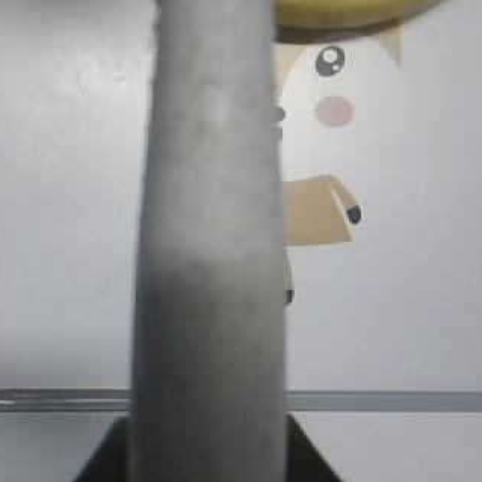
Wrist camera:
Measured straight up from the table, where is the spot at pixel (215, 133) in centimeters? It's 18.5cm up.
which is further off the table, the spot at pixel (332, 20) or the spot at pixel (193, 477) It's the spot at pixel (193, 477).
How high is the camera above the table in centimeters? The camera is at 26.8cm.
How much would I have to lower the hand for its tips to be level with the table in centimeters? I'd estimate 15.3cm.
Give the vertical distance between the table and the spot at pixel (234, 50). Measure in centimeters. It's 18.3cm up.
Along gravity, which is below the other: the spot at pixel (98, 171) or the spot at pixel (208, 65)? It's the spot at pixel (98, 171).
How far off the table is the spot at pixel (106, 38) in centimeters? It's 0.0cm up.
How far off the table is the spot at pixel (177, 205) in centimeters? Its height is 18.6cm.
